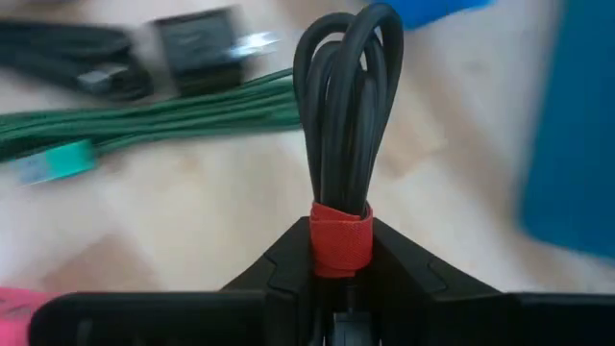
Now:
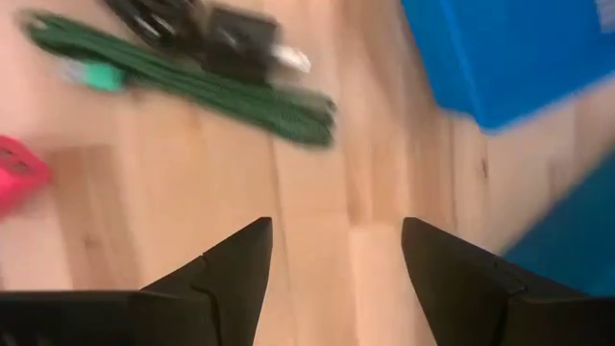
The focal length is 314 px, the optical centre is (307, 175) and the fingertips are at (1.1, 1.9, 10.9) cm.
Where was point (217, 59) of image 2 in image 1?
[186, 75]
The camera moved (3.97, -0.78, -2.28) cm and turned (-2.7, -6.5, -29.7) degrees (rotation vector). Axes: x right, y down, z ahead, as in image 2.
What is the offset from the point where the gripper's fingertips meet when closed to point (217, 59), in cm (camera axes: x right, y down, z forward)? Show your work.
Same point in image 1: (186, 75)
Lens distortion: small
Corrected for the turn = (186, 75) rotated by (2.7, 6.5, 29.7) degrees = (290, 24)
Disparity in x = 290 − 217 = 73 px
Pixels from centre = 290 − 307 = -17 px
Depth = (focal length × move right − pixels from centre × move ahead) ÷ disparity = (314 × 3.97 − (-17) × (-2.28)) ÷ 73 = (1246.58 − 38.76) ÷ 73 = 1207.82 ÷ 73 = 16.5 cm
Right of the camera = (x − centre x) × depth ÷ focal length = (217 − 307) × 16.5 ÷ 314 = -4.7 cm
Down from the camera = (y − centre y) × depth ÷ focal length = (59 − 175) × 16.5 ÷ 314 = -6.1 cm
From the fingertips = (right, down, depth) − fingertips = (-4.7, -6.1, 16.5) − (1.1, 1.9, 10.9) = (-5.8, -8.0, 5.6) cm
Between the fingers? no
